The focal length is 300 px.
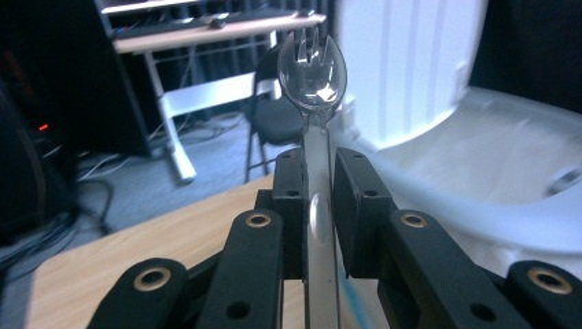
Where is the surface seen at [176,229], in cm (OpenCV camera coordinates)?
(-19.8, 11.2, 51.2)

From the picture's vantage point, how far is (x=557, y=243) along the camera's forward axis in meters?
0.141

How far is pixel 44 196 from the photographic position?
1.290 metres

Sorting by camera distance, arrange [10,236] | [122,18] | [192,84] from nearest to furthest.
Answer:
[10,236]
[122,18]
[192,84]

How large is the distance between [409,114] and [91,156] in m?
2.185

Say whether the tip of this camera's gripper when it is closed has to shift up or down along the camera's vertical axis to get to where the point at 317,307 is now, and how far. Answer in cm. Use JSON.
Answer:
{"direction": "down", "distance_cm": 3.1}

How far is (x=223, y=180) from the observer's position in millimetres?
1689

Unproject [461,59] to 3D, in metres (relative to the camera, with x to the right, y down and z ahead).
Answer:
(0.166, -0.102, 0.287)

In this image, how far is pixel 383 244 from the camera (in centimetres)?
7.7

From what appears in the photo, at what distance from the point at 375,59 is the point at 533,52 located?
4.483ft

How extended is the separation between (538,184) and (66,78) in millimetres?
1948

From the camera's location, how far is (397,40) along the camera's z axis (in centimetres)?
23.4

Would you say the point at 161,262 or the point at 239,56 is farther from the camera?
the point at 239,56

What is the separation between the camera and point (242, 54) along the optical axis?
2038 mm

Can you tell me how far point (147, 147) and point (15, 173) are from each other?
0.582 metres

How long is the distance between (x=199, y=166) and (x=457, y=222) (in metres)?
1.783

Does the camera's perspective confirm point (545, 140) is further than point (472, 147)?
No

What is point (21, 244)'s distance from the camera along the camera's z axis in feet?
4.352

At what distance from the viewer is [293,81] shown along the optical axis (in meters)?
0.120

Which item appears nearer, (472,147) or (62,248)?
(472,147)

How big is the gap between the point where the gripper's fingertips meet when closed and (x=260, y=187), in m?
0.491

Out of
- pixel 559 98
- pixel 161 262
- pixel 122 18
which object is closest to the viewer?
pixel 161 262

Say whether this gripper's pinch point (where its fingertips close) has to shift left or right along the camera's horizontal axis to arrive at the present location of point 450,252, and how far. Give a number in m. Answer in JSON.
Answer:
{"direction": "right", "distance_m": 0.023}

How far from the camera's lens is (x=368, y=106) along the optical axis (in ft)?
0.799

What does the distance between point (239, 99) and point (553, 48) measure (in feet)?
5.860

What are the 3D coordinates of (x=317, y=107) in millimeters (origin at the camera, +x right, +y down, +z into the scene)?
(10, -22, 114)

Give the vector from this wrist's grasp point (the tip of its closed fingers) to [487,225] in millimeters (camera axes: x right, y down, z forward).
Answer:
(91, 24, 38)
